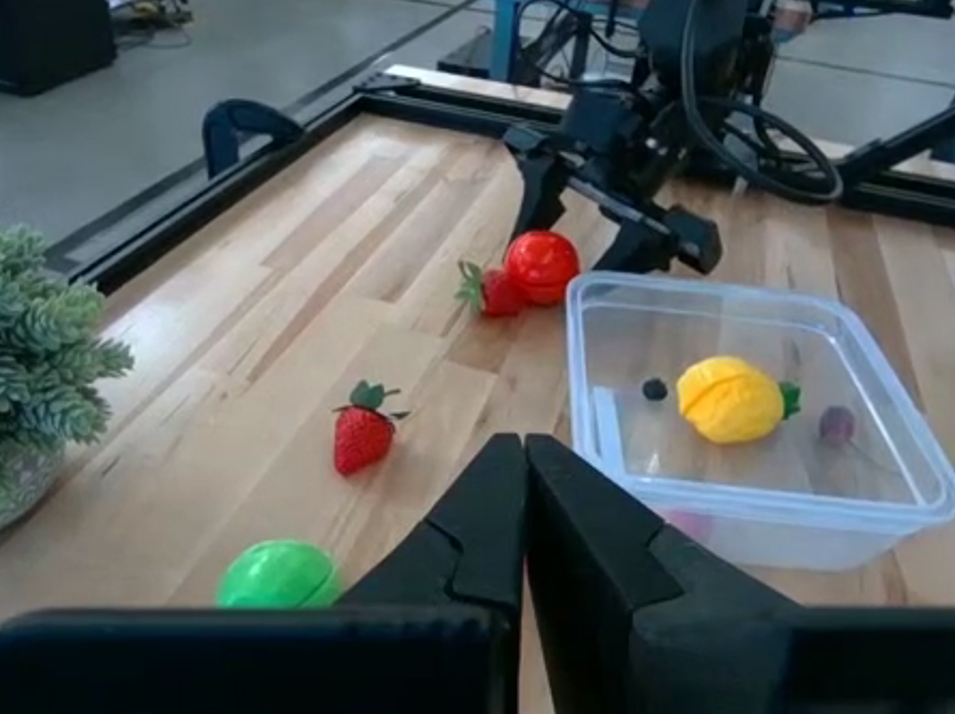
1. Name the side of the strawberry @ (363, 438) where the red tomato @ (544, 258) is, right or left.
Right
2. If the yellow fruit @ (735, 399) and the red tomato @ (544, 258) traded places, would the red tomato @ (544, 258) end up to the right or left of the yellow fruit @ (735, 399)?
Right
3. Spin the picture a full turn in its own plane. Which side of the yellow fruit @ (735, 399) is the strawberry @ (363, 438) on then, right or left?
Left
